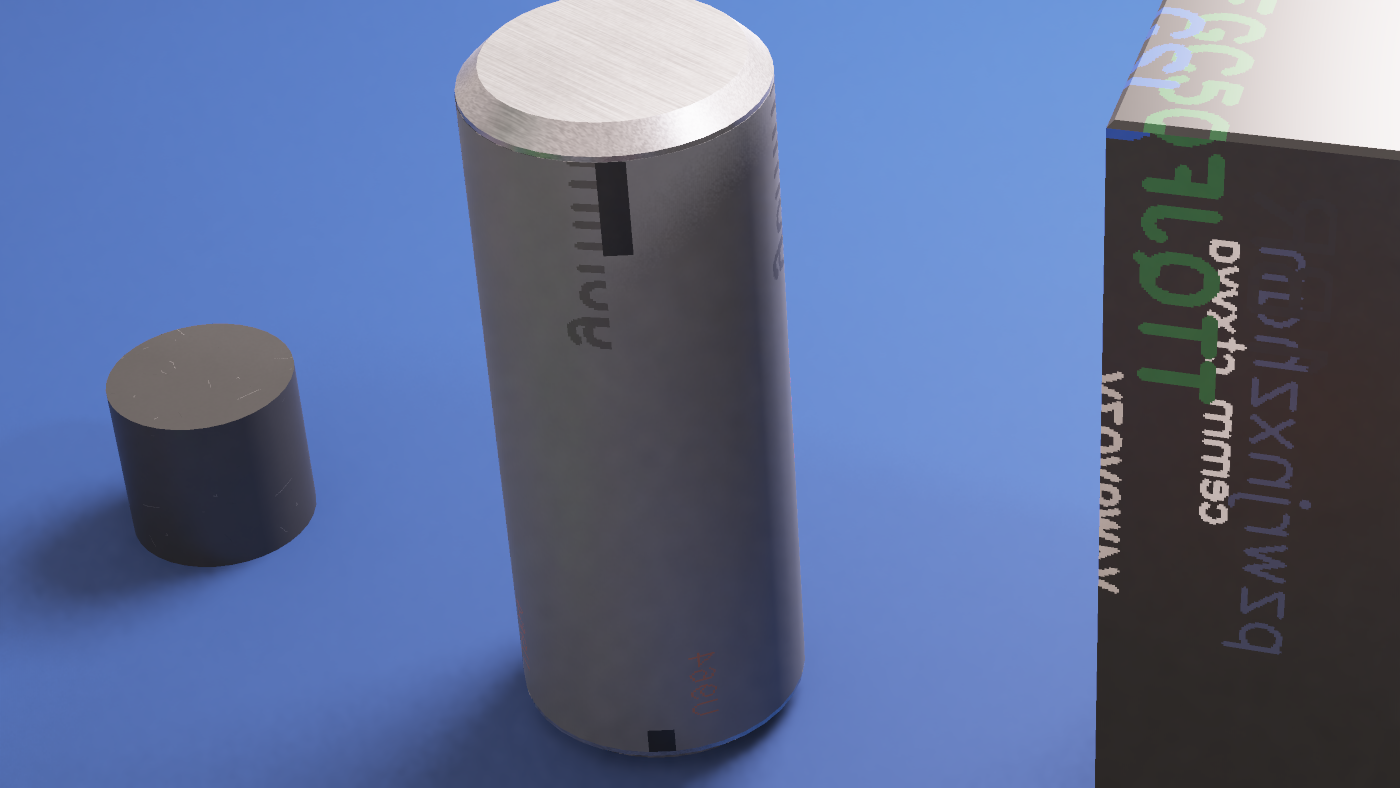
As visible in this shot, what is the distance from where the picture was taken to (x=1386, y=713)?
0.39 meters

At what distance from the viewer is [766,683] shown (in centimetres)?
55.8

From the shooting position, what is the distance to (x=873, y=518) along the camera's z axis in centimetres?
61.8

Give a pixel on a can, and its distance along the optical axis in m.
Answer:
[638,366], 0.508 m

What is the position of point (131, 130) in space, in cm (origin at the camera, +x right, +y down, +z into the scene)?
(-14.3, -6.6, 76.9)

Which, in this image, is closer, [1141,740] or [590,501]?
[1141,740]

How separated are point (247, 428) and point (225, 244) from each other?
0.418 ft

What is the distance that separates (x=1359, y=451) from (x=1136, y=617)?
0.135 ft

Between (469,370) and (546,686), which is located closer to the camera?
(546,686)

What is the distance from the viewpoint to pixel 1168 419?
14.86 inches

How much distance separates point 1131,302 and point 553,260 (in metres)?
0.15

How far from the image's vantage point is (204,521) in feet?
2.01

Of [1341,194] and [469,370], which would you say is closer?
[1341,194]

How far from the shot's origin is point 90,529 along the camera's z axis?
63.1 centimetres

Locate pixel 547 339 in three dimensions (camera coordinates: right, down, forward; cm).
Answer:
(-2.5, -0.9, 50.9)

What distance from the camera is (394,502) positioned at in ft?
2.08

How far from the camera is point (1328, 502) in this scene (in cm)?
37.7

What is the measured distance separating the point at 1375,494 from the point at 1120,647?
0.04m
